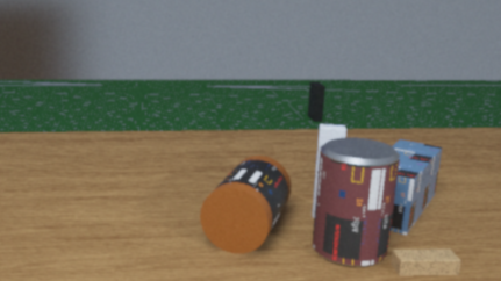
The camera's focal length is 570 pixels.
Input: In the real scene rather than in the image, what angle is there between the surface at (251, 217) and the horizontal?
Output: Approximately 90°.
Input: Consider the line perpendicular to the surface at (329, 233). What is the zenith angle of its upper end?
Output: Approximately 90°.
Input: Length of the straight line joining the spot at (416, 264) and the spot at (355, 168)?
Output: Approximately 11.0 cm.
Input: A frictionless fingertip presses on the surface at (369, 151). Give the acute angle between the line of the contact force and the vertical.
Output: Approximately 0°.
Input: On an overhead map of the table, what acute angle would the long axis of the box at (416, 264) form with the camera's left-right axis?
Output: Approximately 7°.
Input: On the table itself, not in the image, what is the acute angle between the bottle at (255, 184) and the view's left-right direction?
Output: Approximately 74°.
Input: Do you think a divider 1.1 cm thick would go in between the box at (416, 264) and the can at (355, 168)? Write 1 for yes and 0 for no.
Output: 0
